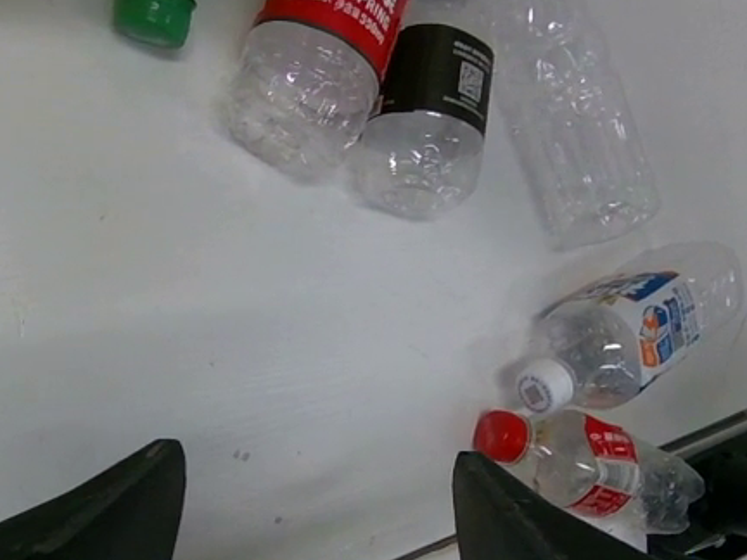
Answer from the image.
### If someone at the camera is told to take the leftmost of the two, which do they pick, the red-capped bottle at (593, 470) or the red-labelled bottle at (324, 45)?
The red-labelled bottle

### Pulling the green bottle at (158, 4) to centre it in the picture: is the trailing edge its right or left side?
Left

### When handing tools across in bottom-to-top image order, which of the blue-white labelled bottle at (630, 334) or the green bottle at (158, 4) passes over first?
The blue-white labelled bottle

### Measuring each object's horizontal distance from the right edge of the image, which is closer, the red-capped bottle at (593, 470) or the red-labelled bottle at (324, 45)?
The red-capped bottle

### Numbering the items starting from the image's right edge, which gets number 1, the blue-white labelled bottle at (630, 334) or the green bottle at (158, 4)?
The blue-white labelled bottle

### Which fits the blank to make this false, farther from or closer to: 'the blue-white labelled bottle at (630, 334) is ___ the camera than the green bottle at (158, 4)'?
Closer to

